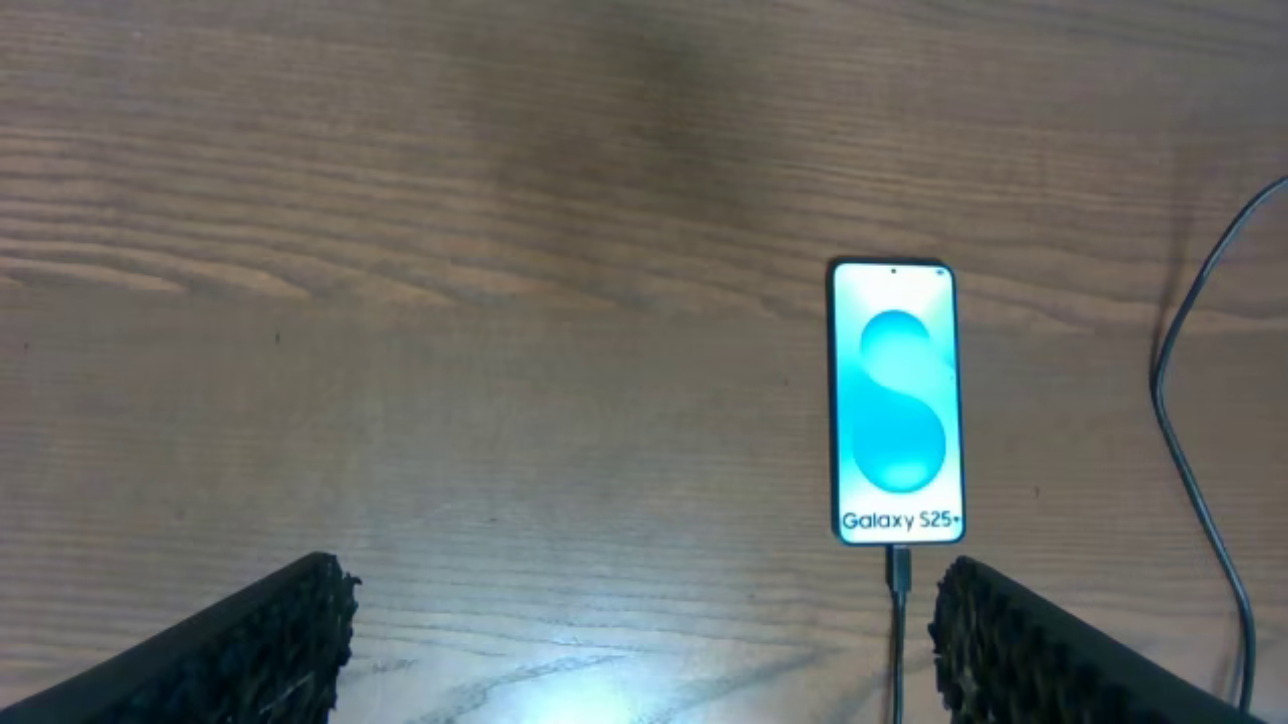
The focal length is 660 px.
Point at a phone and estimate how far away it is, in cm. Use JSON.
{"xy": [892, 294], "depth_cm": 36.9}
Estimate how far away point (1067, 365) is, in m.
0.389
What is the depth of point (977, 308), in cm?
38.5
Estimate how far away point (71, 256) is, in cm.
32.1
